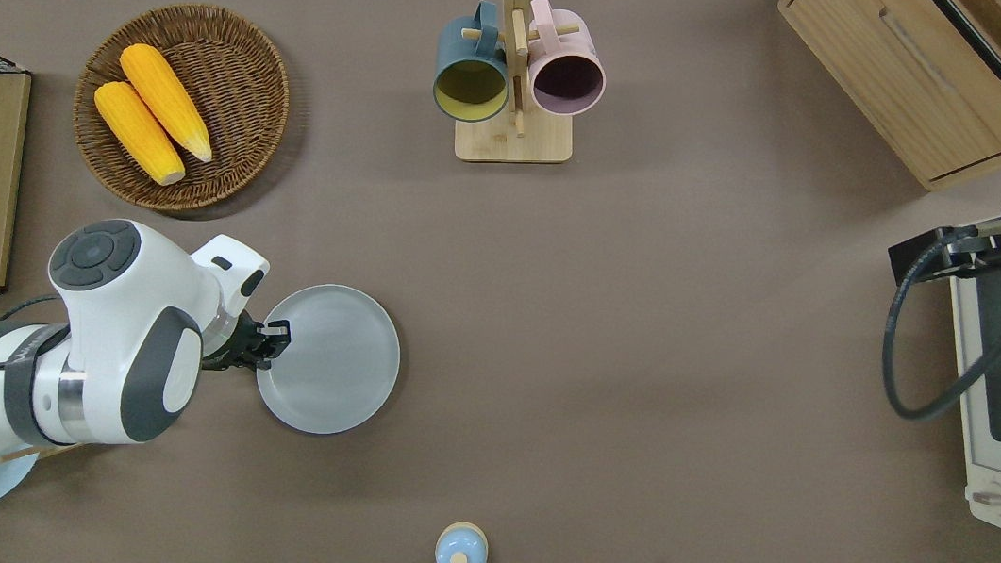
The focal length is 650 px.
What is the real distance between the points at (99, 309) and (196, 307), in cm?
10.0
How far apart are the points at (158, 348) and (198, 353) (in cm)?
4.8
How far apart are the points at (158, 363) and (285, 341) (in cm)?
23.9
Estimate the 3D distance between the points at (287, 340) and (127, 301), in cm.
26.0
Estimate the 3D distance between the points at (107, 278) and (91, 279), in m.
0.011
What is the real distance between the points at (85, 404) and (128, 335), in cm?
5.7
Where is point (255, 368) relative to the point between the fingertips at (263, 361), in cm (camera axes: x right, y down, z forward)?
-0.3, 0.4, -1.9
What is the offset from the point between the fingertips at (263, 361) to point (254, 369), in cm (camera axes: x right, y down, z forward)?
-0.4, 0.5, -1.9
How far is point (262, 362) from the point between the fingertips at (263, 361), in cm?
3.1
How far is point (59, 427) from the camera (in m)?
0.505
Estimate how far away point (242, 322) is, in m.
0.700
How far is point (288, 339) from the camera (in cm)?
75.8
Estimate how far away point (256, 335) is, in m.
0.731
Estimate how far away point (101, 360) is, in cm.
50.2
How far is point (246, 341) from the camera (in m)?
0.709
